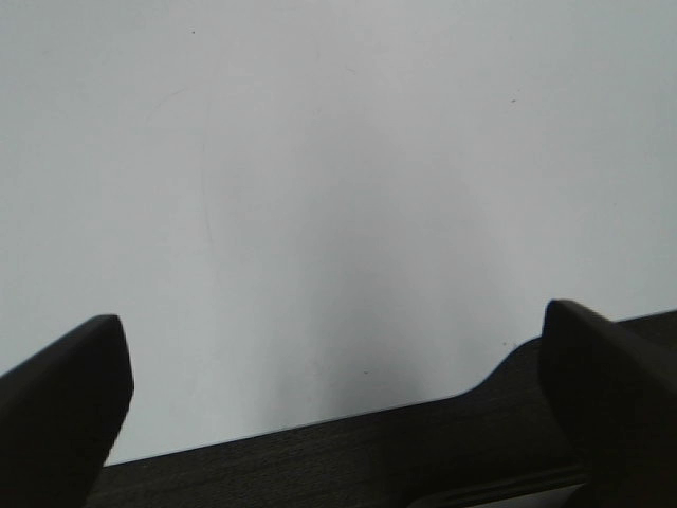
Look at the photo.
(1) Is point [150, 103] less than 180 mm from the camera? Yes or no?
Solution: No
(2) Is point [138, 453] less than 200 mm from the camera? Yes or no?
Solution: No
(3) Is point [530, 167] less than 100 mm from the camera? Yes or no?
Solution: No
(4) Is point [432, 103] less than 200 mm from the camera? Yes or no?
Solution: No
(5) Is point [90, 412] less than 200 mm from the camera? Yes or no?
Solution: Yes
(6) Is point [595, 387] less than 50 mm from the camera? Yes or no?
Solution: No
